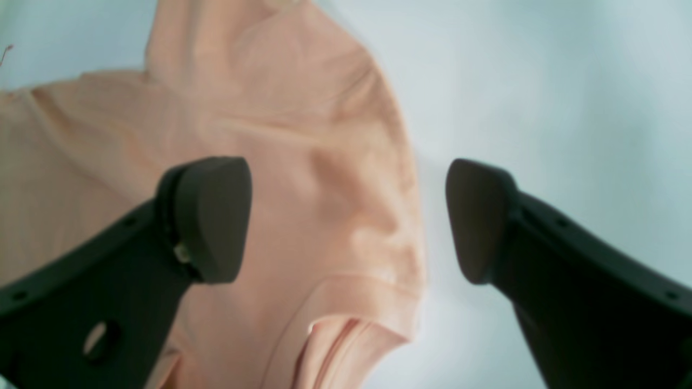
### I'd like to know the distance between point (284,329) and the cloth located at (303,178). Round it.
10 centimeters

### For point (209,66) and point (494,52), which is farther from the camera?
point (209,66)

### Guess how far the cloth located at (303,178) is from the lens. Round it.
20 centimeters

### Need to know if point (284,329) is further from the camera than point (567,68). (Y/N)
Y

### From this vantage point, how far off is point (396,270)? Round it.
17 centimeters

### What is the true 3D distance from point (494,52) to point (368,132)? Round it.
8 centimeters

